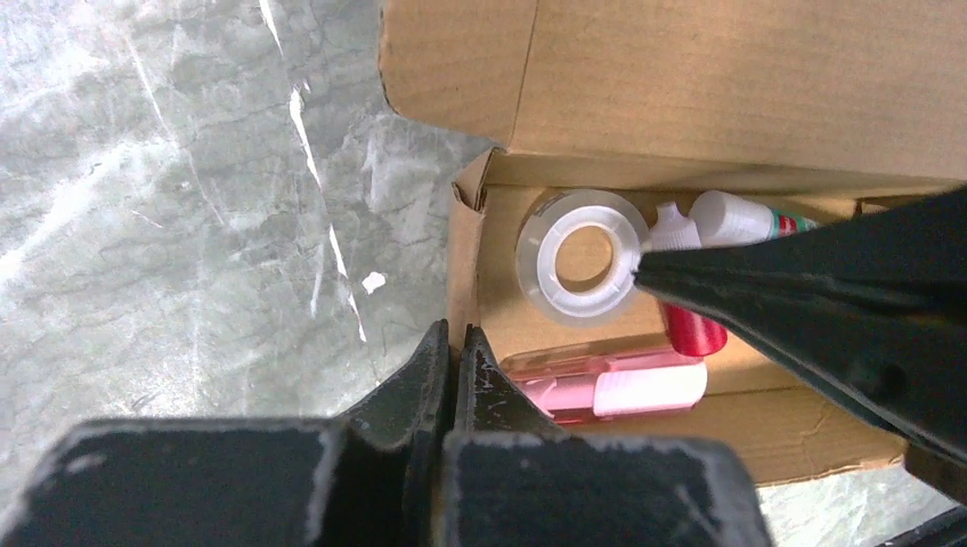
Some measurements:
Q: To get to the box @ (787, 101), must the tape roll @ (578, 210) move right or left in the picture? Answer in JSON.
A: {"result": "right"}
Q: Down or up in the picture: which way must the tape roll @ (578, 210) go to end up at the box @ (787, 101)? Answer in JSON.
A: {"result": "up"}
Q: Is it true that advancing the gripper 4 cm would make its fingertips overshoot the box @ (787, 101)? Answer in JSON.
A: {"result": true}
